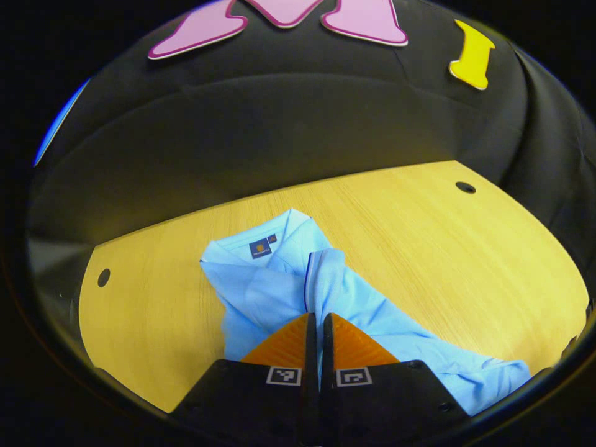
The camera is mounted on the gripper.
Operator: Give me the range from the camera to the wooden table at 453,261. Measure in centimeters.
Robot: Estimated at 20.9 centimeters.
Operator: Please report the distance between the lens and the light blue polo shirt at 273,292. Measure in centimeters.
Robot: About 20.2 centimeters from the camera.
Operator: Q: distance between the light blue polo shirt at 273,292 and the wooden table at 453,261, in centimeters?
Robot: Looks like 24.3 centimeters.
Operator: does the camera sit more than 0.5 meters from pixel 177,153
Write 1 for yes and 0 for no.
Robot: 0
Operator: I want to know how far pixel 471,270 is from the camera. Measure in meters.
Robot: Close to 0.189 meters.
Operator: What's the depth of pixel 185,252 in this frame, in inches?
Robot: Pixel 185,252 sits about 11.2 inches away.
